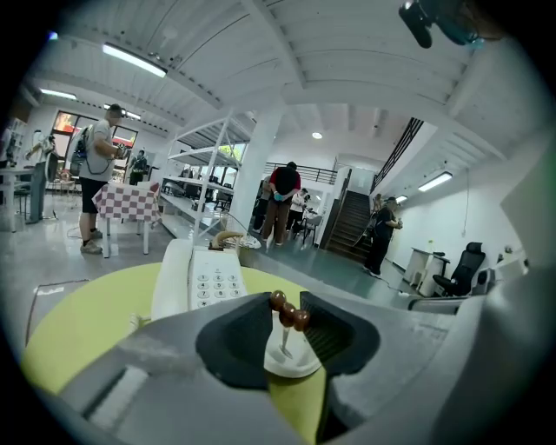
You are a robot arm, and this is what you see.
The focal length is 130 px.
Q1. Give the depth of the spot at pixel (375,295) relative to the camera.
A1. 1.32 metres

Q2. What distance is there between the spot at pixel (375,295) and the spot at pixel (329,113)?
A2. 6.08 metres

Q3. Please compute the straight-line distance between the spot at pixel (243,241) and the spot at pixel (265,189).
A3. 1.60 metres

